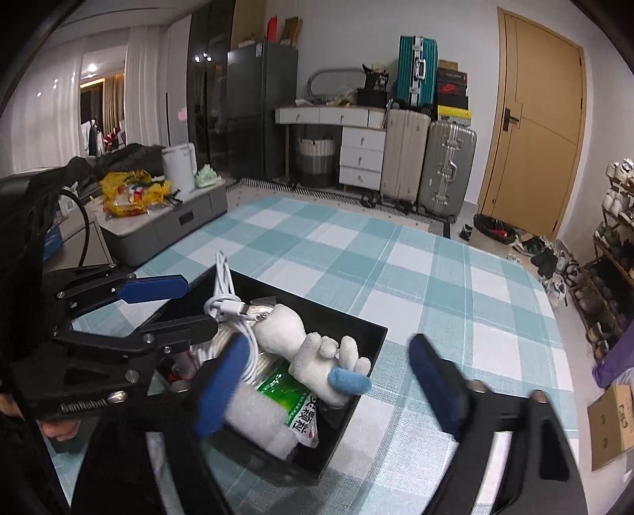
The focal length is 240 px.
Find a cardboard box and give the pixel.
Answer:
[610, 420]

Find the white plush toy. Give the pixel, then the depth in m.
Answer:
(313, 348), 0.141 m

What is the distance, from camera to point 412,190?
1658 mm

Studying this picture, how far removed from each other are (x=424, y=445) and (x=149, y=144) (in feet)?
12.56

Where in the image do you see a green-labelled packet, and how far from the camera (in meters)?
(293, 400), 0.161 meters

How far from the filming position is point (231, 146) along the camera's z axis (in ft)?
6.80

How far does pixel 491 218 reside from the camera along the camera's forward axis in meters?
1.05

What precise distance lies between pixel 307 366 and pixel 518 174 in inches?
92.27

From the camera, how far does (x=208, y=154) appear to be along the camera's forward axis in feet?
7.88

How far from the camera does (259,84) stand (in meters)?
1.57

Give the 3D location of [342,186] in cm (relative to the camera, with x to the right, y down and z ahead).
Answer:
(11.0, -74.2, 196.8)

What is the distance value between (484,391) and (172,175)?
1.15 meters

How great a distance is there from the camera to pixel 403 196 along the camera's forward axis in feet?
5.64

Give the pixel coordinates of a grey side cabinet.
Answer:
(170, 229)

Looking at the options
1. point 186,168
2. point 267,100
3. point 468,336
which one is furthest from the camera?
point 267,100

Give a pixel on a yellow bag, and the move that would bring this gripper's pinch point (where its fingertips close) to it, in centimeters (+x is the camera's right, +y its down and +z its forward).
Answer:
[127,190], offset (-86.2, -39.6, 59.3)

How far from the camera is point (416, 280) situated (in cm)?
34.3

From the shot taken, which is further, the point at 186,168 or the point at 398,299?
the point at 186,168

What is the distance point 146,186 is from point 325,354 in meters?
1.03

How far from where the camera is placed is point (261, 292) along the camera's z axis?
210 millimetres

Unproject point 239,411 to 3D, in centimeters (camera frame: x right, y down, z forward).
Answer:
(-4.5, 6.9, 10.3)

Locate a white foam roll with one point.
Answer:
[258, 416]

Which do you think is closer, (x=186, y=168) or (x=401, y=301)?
(x=401, y=301)
